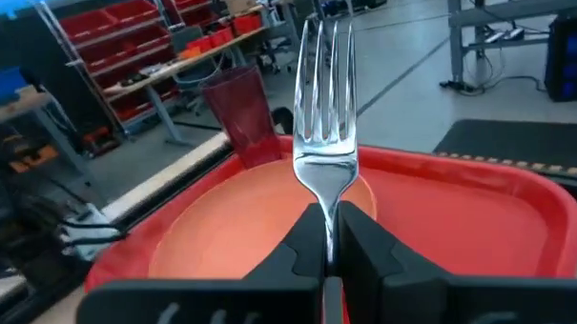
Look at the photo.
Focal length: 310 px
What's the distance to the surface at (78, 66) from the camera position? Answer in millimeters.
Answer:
about 3344 mm
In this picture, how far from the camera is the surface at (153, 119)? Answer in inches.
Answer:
about 154.8 in
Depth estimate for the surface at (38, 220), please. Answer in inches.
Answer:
about 14.6 in
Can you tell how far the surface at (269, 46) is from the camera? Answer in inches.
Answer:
about 157.7 in
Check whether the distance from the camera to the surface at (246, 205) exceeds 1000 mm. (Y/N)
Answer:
N
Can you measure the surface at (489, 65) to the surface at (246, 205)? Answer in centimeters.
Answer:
about 306.8 cm
